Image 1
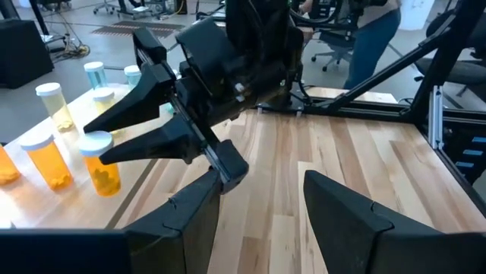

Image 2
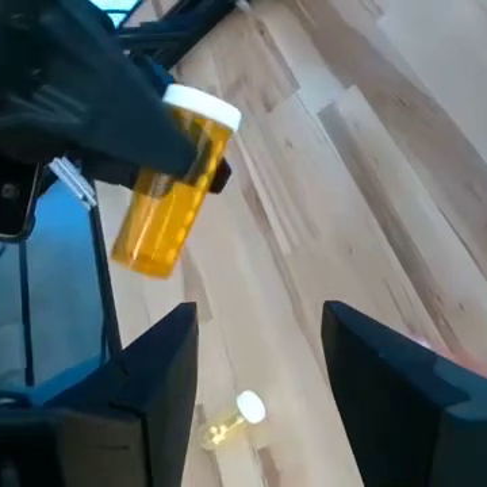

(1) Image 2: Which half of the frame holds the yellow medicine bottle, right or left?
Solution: left
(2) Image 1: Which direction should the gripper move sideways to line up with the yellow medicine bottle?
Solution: left
